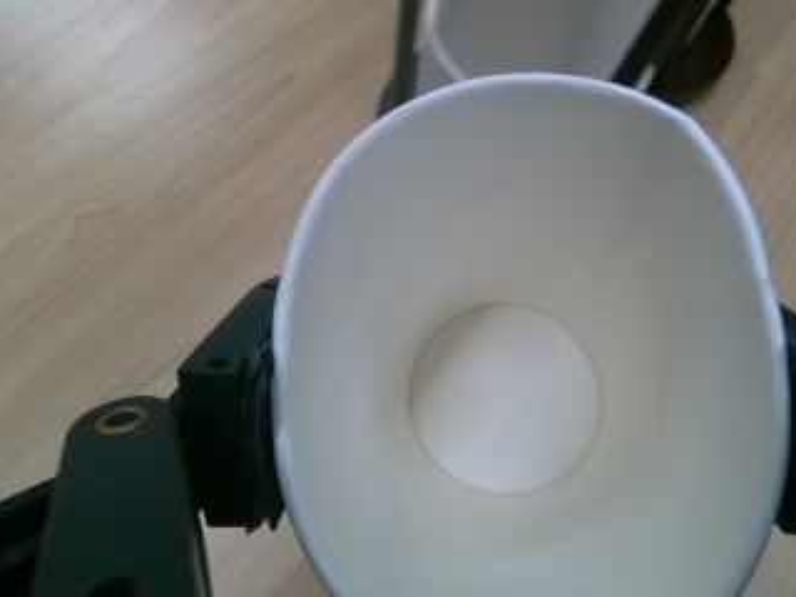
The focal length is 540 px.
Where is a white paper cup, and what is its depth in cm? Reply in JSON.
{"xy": [533, 369], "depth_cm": 14.6}
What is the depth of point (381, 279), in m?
0.102
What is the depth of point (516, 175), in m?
0.097
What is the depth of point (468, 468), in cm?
13.9
